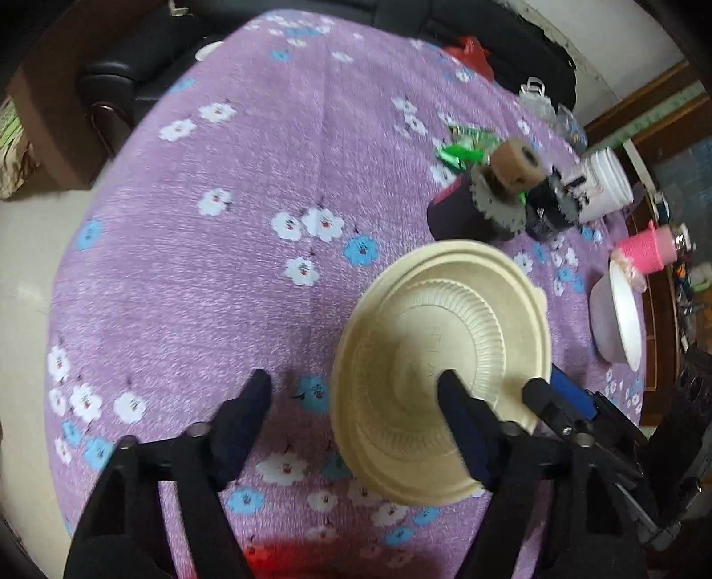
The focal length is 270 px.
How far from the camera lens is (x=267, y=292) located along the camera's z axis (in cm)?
14.7

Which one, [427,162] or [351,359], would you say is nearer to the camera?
[351,359]

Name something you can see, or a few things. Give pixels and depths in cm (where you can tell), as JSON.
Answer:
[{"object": "counter", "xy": [249, 187], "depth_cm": 15.3}, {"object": "pink cup", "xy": [645, 250]}, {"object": "cream bowl", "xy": [438, 367]}]

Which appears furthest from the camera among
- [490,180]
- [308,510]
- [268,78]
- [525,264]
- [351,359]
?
[525,264]

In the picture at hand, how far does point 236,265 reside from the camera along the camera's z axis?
143 millimetres

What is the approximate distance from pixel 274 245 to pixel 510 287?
142mm

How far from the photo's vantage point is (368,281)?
17.1cm

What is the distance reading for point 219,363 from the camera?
131mm

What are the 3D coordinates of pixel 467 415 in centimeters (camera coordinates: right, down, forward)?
(3.8, 3.9, 8.1)

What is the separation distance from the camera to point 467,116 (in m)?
0.246

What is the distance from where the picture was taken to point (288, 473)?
0.132 meters

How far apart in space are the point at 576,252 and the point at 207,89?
44.0cm

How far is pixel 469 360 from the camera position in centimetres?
17.4

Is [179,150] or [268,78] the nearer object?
[179,150]

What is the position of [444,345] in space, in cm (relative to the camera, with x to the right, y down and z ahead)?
(5.8, 3.0, 16.9)

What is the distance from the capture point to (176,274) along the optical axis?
128mm

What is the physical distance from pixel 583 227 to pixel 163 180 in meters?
0.500

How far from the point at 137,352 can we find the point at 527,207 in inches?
13.03
